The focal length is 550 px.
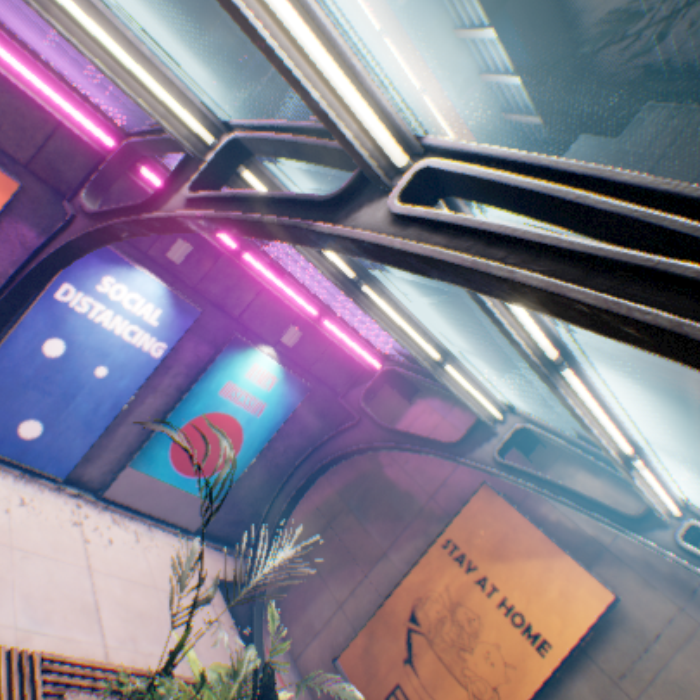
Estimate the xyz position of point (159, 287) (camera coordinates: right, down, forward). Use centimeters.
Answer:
(-356, -118, 985)

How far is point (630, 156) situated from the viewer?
1344 cm

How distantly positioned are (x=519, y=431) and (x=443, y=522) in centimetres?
283

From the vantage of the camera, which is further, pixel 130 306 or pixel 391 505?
pixel 391 505

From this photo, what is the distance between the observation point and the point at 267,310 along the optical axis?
1148 cm

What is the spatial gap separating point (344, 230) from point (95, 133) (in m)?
5.85

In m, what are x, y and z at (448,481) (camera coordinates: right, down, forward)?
(1.97, 2.68, 12.24)

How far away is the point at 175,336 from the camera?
412 inches

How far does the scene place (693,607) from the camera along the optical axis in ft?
30.1

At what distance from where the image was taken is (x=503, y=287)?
2625 millimetres

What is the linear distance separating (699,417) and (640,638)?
365 centimetres

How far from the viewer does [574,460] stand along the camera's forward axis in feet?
36.2

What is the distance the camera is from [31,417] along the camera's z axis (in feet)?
31.6

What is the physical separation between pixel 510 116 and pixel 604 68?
5.92 meters

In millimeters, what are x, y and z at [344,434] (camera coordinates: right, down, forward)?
(-193, 1786, 12370)

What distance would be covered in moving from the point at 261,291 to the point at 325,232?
795cm

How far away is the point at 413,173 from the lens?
3.23m

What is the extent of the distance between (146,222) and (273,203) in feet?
6.91

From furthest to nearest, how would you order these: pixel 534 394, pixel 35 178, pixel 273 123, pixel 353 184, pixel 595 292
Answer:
1. pixel 534 394
2. pixel 35 178
3. pixel 273 123
4. pixel 353 184
5. pixel 595 292

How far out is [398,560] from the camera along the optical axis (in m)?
12.1

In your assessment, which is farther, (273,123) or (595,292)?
(273,123)

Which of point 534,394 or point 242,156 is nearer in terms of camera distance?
point 242,156

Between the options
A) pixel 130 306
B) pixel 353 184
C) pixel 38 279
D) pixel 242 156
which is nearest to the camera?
pixel 353 184
